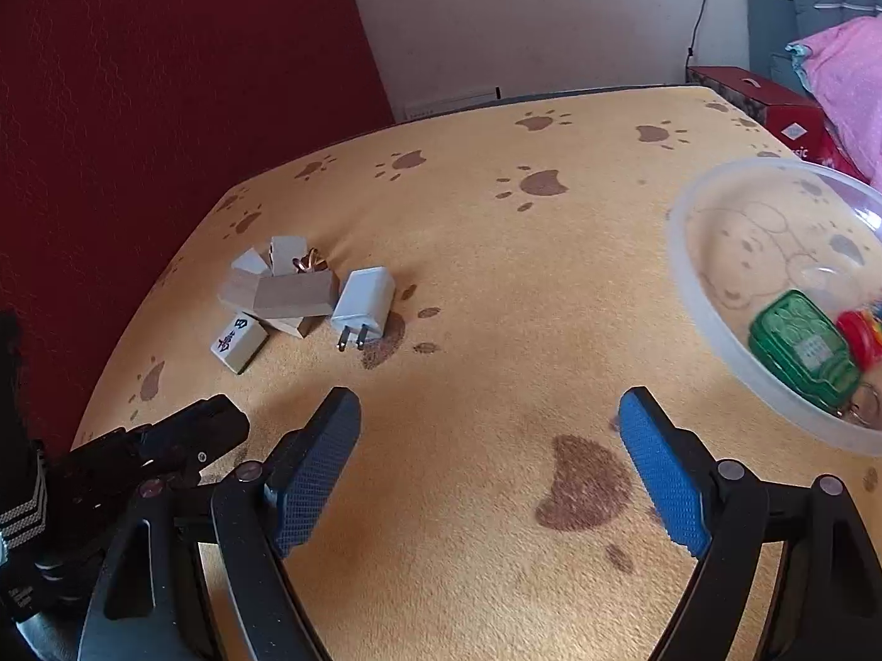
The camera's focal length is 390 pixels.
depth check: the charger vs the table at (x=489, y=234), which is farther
The table

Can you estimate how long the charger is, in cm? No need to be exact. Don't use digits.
Five centimetres

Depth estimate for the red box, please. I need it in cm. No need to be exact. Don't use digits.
Eighty-two centimetres

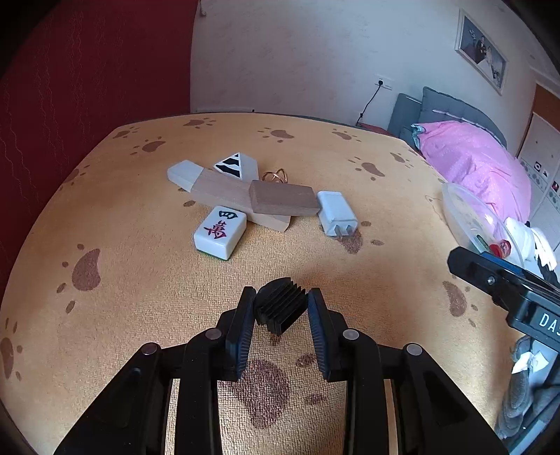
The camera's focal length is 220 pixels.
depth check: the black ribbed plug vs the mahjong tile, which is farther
The mahjong tile

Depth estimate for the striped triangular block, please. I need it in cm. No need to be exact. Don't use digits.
Twenty centimetres

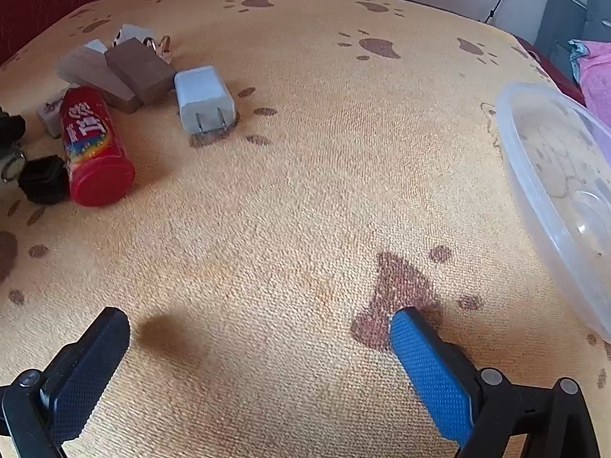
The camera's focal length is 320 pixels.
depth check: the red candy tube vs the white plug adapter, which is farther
The white plug adapter

